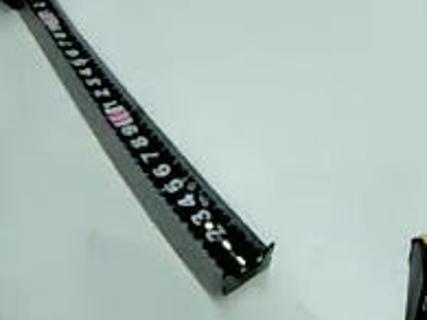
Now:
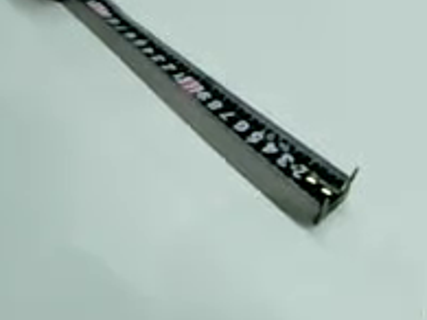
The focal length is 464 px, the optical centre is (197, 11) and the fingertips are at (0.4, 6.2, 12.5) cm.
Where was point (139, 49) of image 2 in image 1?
[76, 69]
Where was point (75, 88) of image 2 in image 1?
[18, 105]
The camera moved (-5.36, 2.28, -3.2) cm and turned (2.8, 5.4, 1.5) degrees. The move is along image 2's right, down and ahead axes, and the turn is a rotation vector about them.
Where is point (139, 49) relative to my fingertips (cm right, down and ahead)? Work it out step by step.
Match in image 1: (76, 69)
Lens distortion: small
Corrected for the turn = (76, 69) rotated by (-2.8, -5.4, -1.5) degrees = (29, 98)
Disparity in x = 29 - 139 = -110 px
Pixels from centre = 29 - 197 = -168 px
Depth = (focal length · move right - pixels from centre · move ahead) / disparity = (464 · (-5.36) - (-168) · (-3.2)) / (-110) = (-2487.04 - 537.6) / (-110) = -3024.64 / (-110) = 27.5 cm
Right of the camera = (x - centre x) · depth / focal length = (139 - 197) · 27.5 / 464 = -3.4 cm
Down from the camera = (y - centre y) · depth / focal length = (49 - 11) · 27.5 / 464 = 2.3 cm
Offset = (right, down, depth) - fingertips = (-3.4, 2.3, 27.5) - (0.4, 6.2, 12.5) = (-3.8, -3.9, 15.0) cm
Is that point where the fingertips would close? no
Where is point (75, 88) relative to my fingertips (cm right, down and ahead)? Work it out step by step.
Match in image 1: (18, 105)
Lens distortion: too large to triangulate
Estimated depth ≈ 25.7 cm
Right of the camera ≈ -7.0 cm
Down from the camera ≈ 4.4 cm
Offset = (right, down, depth) - fingertips = (-7.0, 4.4, 25.7) - (0.4, 6.2, 12.5) = (-7.4, -1.8, 13.2) cm
Is that point where the fingertips would close? no
